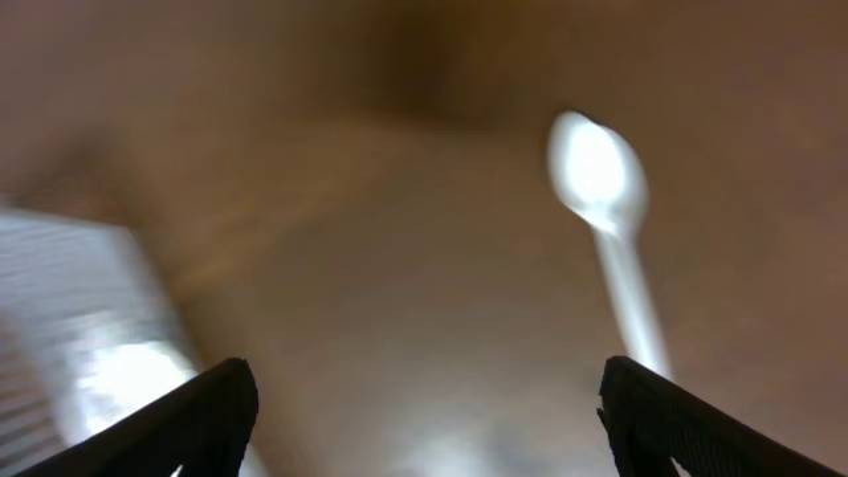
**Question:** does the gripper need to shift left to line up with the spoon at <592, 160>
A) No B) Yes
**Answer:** A

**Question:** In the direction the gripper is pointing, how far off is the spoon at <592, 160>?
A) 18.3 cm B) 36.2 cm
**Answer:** A

